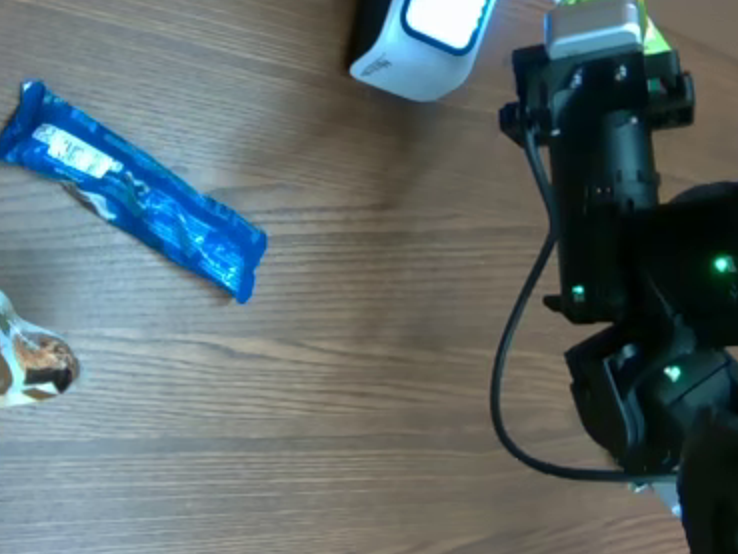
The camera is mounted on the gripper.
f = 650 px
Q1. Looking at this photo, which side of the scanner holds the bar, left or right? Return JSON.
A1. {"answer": "left"}

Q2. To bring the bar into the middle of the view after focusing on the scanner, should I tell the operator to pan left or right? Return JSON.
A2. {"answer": "left"}

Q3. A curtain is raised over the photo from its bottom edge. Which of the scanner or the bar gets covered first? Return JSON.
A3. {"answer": "the bar"}

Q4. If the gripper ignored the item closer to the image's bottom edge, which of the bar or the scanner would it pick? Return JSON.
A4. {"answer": "the scanner"}

